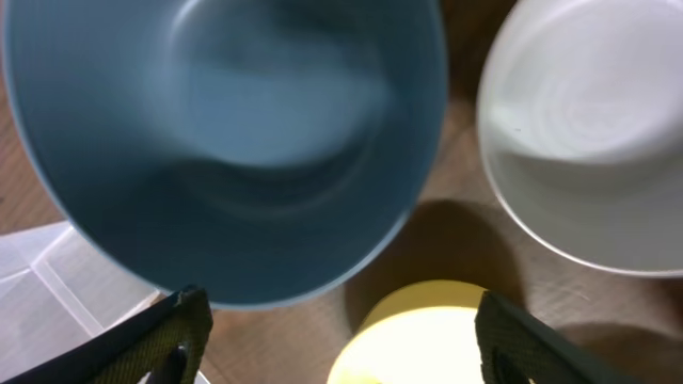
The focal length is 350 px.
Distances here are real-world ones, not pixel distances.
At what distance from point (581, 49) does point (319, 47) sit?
11.6 centimetres

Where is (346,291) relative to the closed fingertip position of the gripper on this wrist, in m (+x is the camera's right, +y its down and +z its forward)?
(0.005, 0.024, 0.106)

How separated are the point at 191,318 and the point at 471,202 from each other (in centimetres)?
13.9

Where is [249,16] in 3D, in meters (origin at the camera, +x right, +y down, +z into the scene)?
(-0.045, -0.087, 0.172)

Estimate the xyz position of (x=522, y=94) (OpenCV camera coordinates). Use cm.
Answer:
(8.4, -4.4, 15.6)

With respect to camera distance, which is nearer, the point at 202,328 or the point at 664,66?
the point at 202,328

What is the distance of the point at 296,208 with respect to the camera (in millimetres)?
186

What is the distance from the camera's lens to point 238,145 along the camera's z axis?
191 millimetres

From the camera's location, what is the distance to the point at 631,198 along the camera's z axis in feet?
0.52

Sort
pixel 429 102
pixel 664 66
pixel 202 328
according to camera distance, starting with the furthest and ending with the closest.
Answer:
1. pixel 664 66
2. pixel 429 102
3. pixel 202 328

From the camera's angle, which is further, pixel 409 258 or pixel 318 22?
pixel 409 258

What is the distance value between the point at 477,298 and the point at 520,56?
0.366 ft

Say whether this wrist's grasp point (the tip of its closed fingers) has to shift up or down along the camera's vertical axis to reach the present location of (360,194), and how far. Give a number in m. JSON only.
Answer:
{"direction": "up", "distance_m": 0.033}

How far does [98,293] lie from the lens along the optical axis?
0.23 meters

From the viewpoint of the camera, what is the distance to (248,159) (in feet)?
0.63

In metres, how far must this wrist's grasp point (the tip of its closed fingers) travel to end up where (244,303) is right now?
0.06

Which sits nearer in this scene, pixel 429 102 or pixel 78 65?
pixel 429 102

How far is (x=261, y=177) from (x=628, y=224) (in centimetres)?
18.0

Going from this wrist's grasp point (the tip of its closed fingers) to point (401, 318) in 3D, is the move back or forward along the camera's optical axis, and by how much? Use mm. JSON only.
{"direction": "forward", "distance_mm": 59}

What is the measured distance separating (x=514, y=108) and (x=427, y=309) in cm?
10.0

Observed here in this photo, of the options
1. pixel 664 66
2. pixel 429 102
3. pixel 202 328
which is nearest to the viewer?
pixel 202 328

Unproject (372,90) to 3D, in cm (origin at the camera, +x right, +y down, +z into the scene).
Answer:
(1.7, -4.9, 16.8)

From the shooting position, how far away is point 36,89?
5.46 inches

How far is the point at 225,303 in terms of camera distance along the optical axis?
0.447 ft

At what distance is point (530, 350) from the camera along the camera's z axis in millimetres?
68

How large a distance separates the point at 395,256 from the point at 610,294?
0.355 ft

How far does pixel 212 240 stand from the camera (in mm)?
171
